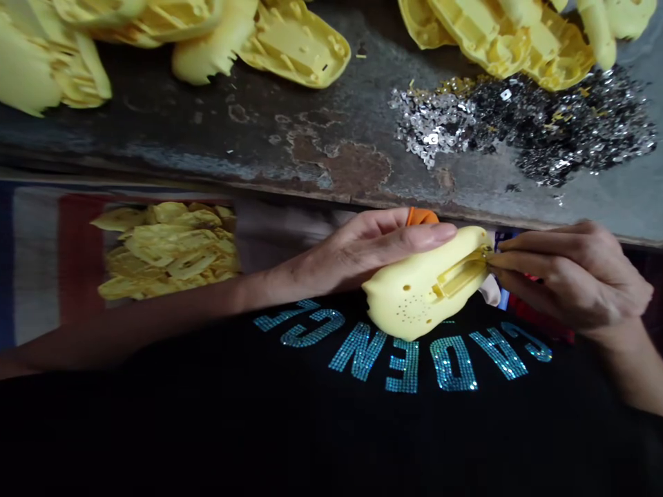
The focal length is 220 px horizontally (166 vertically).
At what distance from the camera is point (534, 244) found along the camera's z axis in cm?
10.3

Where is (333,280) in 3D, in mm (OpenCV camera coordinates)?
(1, 25, 142)

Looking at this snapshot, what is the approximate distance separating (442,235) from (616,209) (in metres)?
0.271

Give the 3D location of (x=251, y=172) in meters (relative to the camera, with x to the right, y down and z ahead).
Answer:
(-0.067, -0.089, 0.232)

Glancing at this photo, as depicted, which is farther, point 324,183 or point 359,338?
point 324,183

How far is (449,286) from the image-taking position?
14.7 cm

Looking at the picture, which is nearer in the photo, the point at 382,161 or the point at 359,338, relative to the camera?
the point at 359,338

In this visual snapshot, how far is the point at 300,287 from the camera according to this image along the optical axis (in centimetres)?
15.5

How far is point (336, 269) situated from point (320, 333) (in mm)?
48

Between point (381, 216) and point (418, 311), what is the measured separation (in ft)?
0.275

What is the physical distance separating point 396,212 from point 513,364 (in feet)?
0.472

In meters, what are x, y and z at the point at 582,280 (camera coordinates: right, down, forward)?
(0.129, 0.023, 0.083)

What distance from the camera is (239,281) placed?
0.182 metres

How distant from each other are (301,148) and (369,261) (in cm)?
17.0

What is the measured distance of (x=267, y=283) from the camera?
0.168m

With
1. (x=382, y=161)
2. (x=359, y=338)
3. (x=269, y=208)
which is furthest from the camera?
(x=269, y=208)

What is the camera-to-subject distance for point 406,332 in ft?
0.414

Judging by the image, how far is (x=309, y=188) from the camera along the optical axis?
8.80 inches

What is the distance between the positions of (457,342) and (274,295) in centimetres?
12.3

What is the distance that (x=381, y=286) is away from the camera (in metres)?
0.119

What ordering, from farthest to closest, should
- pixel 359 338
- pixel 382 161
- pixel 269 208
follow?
pixel 269 208 → pixel 382 161 → pixel 359 338

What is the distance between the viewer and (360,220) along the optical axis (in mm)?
152
